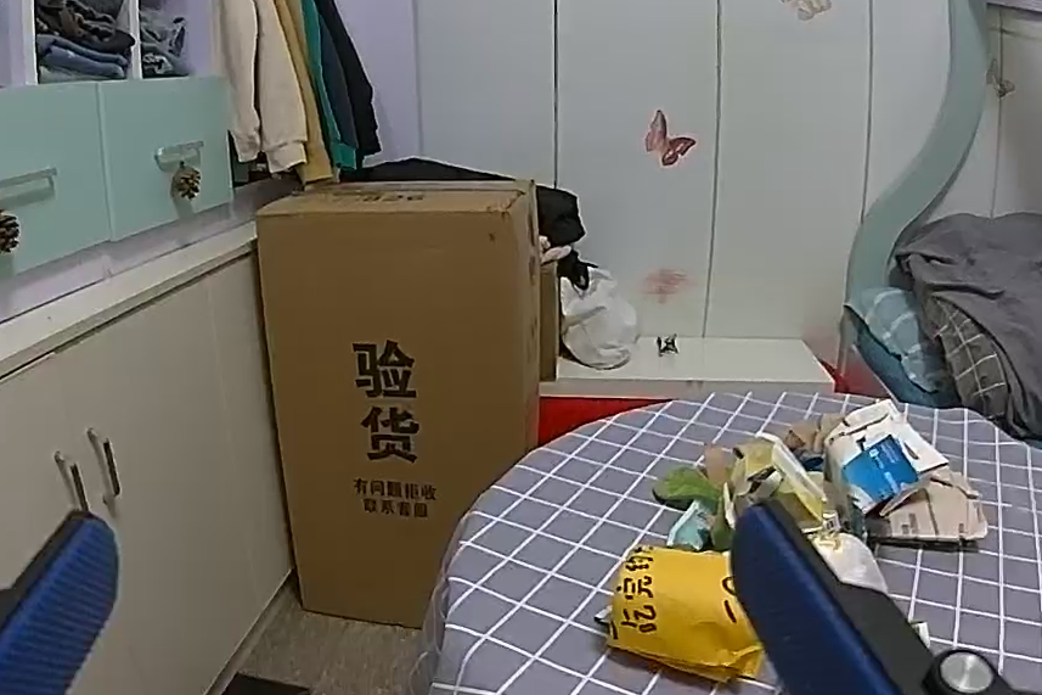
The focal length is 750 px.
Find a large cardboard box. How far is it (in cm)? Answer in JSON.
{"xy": [398, 298], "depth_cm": 119.8}
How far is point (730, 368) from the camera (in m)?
1.575
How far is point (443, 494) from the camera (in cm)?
128.7
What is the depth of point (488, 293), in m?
1.167
